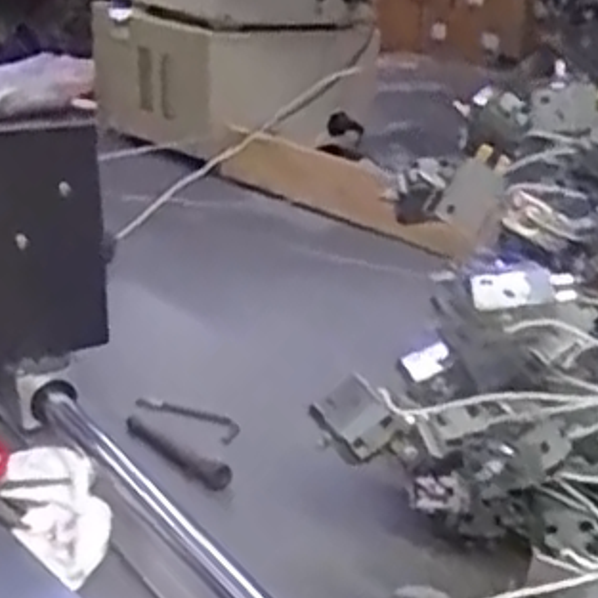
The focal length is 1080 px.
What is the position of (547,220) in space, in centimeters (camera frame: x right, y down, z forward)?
(15.0, -4.8, 65.1)

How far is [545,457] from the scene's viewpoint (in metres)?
0.525

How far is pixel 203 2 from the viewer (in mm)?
1379

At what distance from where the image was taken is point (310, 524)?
2.157ft

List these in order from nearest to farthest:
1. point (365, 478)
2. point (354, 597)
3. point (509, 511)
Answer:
point (354, 597), point (509, 511), point (365, 478)

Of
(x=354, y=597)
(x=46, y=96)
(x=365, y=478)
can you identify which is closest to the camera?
(x=354, y=597)

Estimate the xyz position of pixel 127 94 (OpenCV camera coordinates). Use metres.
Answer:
(-0.224, -0.266, 1.497)

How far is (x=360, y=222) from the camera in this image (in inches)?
48.51

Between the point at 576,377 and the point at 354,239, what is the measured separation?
0.647 metres

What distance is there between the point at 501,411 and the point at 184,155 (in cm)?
92.3

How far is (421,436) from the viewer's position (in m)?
0.574

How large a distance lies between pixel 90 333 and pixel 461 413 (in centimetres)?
27.6

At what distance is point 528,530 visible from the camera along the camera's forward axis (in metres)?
0.613

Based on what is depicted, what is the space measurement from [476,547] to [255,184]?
0.803m

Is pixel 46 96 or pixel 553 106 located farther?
pixel 46 96

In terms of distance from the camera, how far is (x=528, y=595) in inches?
20.33

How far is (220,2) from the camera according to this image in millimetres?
1379

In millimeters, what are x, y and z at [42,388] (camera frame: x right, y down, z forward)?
(-165, 59, 714)

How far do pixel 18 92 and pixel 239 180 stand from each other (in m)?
0.465

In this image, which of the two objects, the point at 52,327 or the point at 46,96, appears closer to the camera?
the point at 52,327

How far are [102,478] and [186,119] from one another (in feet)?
2.870

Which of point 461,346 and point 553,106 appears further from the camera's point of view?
point 553,106

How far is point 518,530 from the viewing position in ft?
2.030
